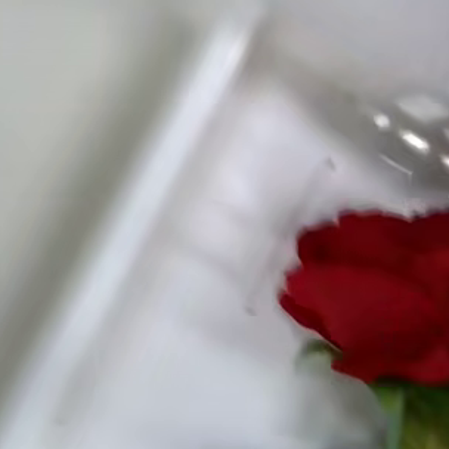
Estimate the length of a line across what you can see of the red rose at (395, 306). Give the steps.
Real size ~ 5.8 cm
Edge pixels: (395, 216), (395, 377)
Size in the image = 377 - 216 = 161 px
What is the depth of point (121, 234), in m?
0.235
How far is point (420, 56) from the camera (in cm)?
25.7
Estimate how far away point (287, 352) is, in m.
0.253
